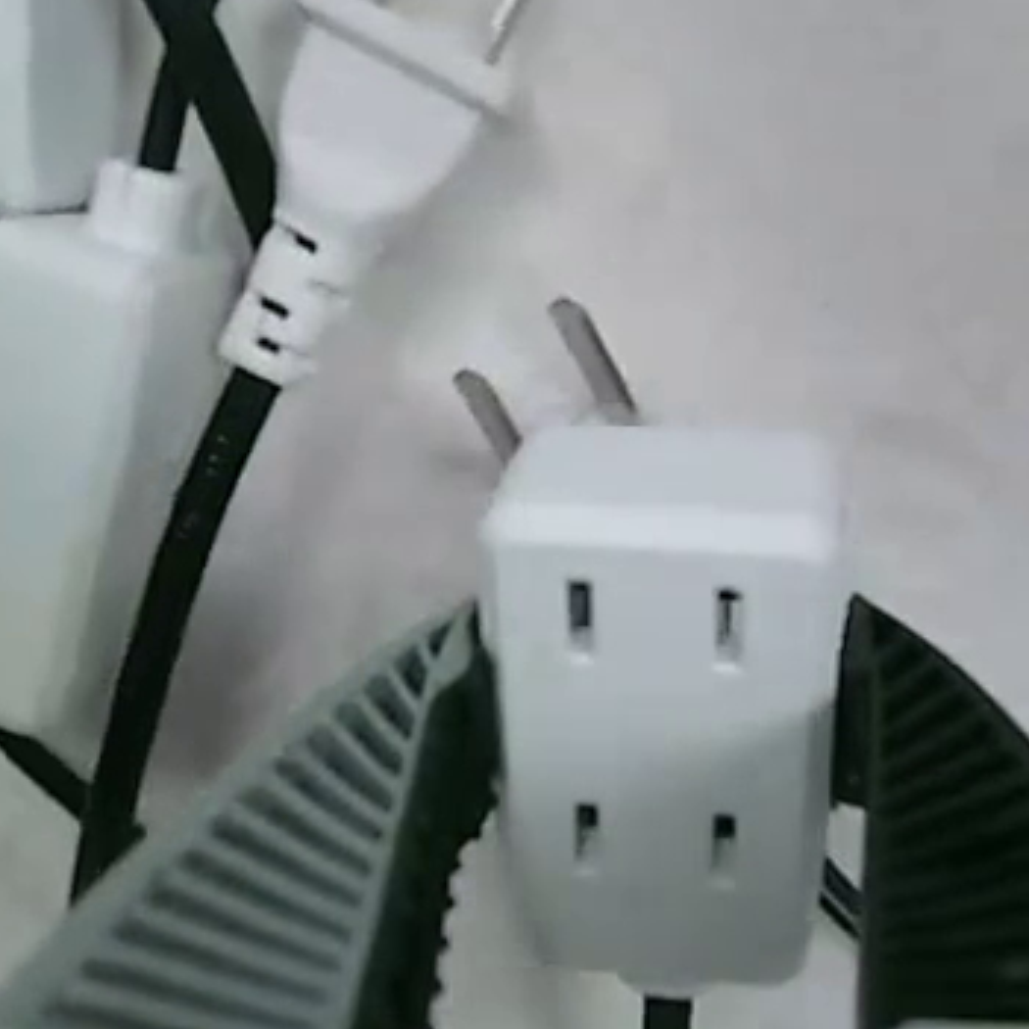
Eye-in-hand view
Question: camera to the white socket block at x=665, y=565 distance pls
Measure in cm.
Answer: The white socket block at x=665, y=565 lies at roughly 10.8 cm from the camera.

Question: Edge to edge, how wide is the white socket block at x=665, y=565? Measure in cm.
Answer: The true width of the white socket block at x=665, y=565 is 2.8 cm.

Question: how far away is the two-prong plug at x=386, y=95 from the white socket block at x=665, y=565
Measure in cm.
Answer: A string stretched from the white socket block at x=665, y=565 to the two-prong plug at x=386, y=95 would measure 5.1 cm.

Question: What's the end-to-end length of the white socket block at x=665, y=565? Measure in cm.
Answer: Lengthwise, the white socket block at x=665, y=565 comes in at around 5.1 cm.

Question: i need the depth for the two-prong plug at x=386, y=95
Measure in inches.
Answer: The distance between the lens and the two-prong plug at x=386, y=95 is 4.9 in.

